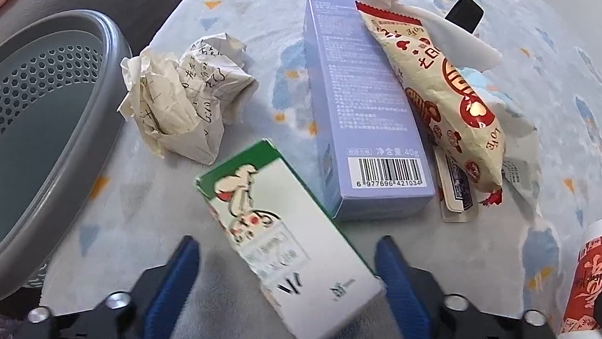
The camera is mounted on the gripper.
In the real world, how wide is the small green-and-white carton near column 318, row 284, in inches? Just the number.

1.4

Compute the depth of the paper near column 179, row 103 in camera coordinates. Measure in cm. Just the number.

12.5

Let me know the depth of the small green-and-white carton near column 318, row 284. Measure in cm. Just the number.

10.0

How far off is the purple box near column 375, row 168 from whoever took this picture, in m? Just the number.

0.118

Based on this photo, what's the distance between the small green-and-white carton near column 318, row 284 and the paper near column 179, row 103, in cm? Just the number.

9.6

